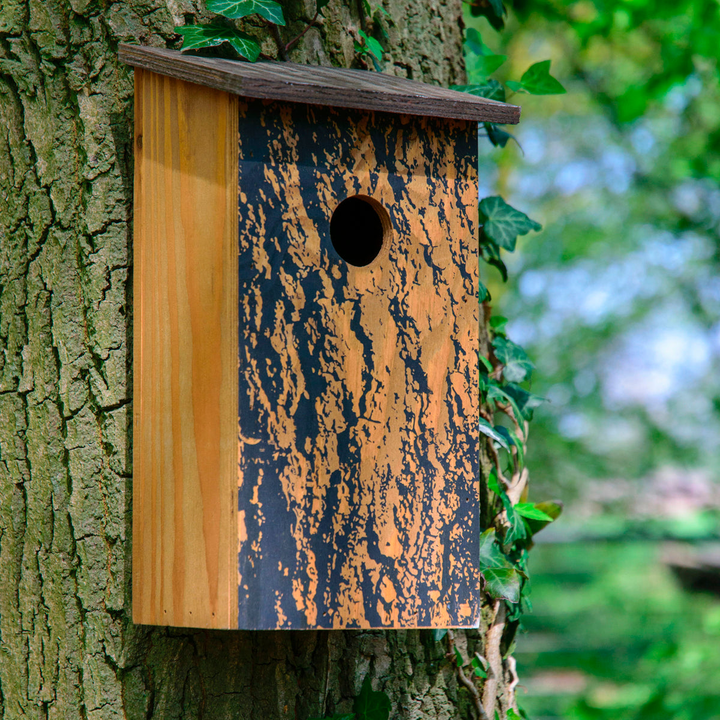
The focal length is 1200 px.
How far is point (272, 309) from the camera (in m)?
0.507
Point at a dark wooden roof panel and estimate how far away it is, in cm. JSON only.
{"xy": [320, 85], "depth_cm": 51.0}
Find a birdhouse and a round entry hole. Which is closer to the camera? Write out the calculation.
Birdhouse: at (305, 348), depth ≈ 51.3 cm
Round entry hole: at (359, 230), depth ≈ 58.6 cm
Compare the depths: 51.3 < 58.6
Answer: birdhouse
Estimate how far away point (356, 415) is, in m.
0.521
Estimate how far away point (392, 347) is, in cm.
53.2
